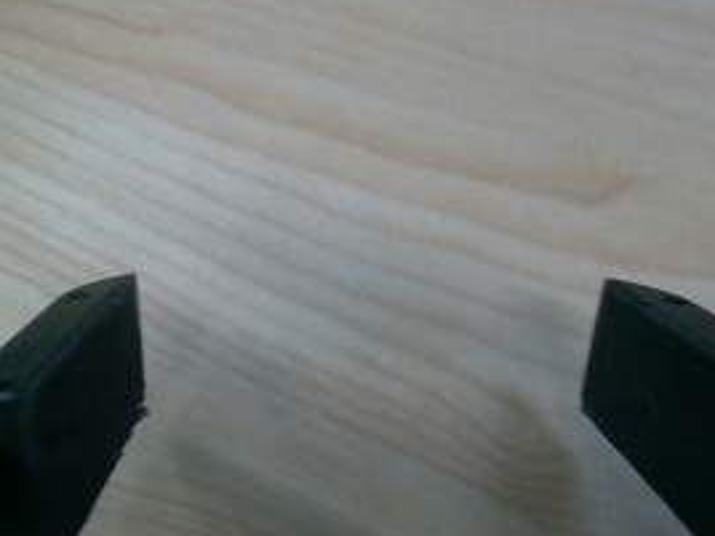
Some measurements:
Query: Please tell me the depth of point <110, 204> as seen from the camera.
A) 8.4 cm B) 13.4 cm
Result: B
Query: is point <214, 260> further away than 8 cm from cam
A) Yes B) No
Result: A
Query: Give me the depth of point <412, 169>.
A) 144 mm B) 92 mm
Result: A
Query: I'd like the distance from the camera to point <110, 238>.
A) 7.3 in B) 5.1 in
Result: B
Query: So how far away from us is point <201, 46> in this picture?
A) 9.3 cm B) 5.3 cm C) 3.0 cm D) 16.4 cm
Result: D
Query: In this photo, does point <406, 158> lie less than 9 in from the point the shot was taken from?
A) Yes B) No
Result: A
